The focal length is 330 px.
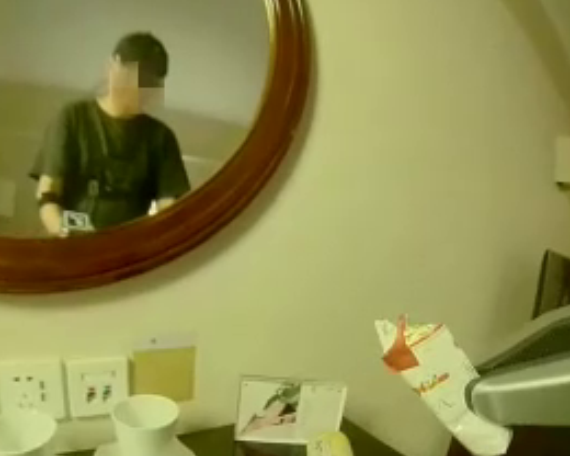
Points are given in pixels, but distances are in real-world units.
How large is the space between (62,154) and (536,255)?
1.894 metres

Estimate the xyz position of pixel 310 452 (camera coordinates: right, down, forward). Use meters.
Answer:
(0.040, 0.303, 0.384)

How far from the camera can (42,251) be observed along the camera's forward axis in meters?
0.345

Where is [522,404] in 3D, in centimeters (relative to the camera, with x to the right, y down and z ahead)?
(12.5, 8.4, 13.6)

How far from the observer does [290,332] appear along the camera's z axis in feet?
1.932

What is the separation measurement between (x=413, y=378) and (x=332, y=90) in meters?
0.593

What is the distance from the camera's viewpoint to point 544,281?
0.999 meters

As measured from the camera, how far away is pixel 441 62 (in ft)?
2.901

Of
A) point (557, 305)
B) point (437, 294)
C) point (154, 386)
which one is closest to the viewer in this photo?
point (154, 386)

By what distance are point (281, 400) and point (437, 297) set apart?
1.992 ft

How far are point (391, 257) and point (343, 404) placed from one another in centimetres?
37.6

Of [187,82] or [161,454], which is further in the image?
[187,82]

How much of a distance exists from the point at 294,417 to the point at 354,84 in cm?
64.7

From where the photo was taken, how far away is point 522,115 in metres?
1.308

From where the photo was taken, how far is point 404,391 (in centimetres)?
82.1

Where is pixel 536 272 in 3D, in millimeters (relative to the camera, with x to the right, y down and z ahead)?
(1288, 179, 1495)

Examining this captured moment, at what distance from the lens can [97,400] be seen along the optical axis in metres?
0.384

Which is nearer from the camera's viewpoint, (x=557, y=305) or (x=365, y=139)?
(x=365, y=139)

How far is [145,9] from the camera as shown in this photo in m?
0.435

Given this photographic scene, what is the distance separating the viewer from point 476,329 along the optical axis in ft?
3.502

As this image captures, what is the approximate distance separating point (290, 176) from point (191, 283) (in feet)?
0.831

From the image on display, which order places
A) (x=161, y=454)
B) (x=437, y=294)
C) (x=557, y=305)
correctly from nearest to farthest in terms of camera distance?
1. (x=161, y=454)
2. (x=437, y=294)
3. (x=557, y=305)

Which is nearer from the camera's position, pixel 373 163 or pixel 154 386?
pixel 154 386
